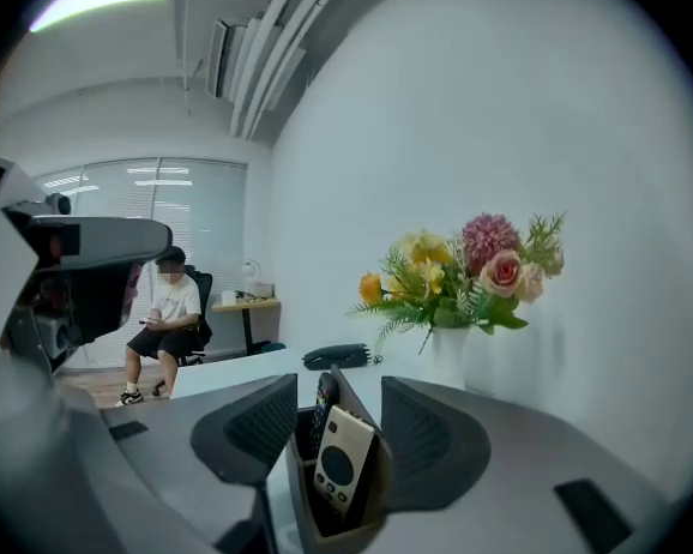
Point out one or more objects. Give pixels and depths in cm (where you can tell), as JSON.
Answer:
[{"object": "black pouch", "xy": [339, 357], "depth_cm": 47.0}, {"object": "dark brown holder", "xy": [336, 516]}, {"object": "black remote", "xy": [324, 403]}, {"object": "seated person", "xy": [166, 331]}]

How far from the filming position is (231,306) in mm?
1371

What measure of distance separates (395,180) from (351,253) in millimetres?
320

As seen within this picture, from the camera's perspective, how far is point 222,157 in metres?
1.646

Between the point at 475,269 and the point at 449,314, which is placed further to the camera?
the point at 449,314

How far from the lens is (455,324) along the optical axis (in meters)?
0.219

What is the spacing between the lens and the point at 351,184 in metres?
0.720

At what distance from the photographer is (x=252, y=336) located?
1847 millimetres

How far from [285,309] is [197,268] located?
115.6 cm

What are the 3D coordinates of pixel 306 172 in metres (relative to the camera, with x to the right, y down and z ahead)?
(-0.263, -0.706, 1.101)

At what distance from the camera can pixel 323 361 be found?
461 millimetres

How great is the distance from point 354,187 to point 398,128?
281 mm

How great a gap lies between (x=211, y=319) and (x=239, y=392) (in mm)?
2148

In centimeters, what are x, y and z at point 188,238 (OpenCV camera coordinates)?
(-168.5, -43.4, 153.7)

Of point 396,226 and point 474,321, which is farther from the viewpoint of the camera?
point 396,226

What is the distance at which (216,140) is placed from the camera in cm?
157.3

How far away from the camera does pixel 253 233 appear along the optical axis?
1.919 m

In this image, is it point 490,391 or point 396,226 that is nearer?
point 490,391
